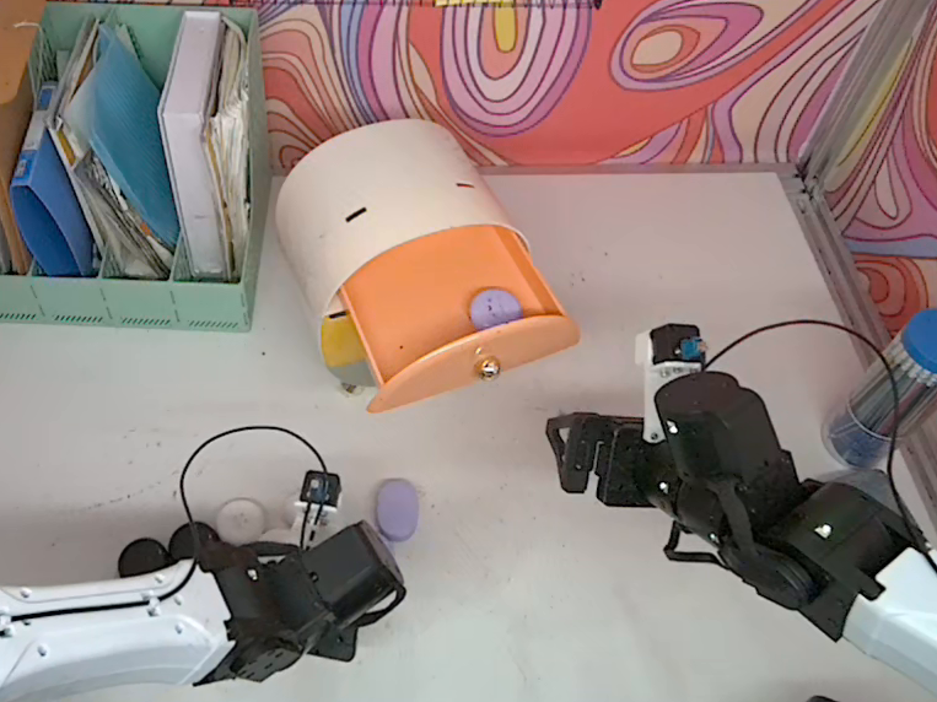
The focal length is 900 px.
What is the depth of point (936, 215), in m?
1.018
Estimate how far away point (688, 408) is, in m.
0.601
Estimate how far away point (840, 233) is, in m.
1.217
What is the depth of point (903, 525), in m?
0.548
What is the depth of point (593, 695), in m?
0.824
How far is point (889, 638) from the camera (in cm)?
51.2
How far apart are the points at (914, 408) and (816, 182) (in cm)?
49.0
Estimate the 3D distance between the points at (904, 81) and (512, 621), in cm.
78.5
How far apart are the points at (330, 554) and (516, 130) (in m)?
0.725
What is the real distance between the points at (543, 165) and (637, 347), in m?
0.556
